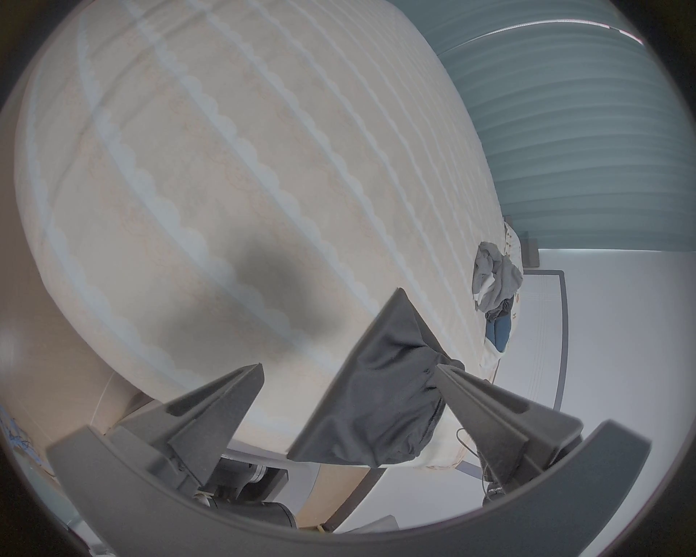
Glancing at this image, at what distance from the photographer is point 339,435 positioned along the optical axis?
0.166 m

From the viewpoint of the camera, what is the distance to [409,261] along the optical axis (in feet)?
0.855

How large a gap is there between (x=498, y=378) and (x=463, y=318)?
2.970 ft

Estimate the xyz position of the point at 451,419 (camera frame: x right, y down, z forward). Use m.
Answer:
(0.333, 0.444, 0.461)

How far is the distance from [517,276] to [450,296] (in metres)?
0.360

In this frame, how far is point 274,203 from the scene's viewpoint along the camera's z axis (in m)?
0.141

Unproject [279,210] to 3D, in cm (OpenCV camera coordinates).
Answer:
(-5.5, -5.6, 14.4)

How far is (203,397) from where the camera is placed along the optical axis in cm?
5.3

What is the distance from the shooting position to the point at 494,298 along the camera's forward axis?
0.465 meters

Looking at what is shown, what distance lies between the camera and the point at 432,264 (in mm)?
305

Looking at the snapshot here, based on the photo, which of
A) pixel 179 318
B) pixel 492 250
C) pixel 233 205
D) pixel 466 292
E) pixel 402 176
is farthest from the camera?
pixel 492 250

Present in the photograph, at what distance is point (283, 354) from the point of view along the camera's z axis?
0.480 feet

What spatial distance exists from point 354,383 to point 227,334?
13.1 cm

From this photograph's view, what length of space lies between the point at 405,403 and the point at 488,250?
1.686ft

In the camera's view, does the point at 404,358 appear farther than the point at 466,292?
No

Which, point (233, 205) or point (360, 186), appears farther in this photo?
point (360, 186)

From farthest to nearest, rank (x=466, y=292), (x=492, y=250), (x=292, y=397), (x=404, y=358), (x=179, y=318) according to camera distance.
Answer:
(x=492, y=250) > (x=466, y=292) > (x=404, y=358) > (x=292, y=397) > (x=179, y=318)

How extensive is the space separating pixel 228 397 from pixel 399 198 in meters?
0.273

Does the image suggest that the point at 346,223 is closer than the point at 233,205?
No

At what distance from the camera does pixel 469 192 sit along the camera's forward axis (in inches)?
18.62

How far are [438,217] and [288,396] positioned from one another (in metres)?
0.359

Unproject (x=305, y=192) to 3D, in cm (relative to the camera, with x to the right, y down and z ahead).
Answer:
(-3.6, -7.8, 15.8)

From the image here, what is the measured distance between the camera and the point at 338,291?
0.599 feet
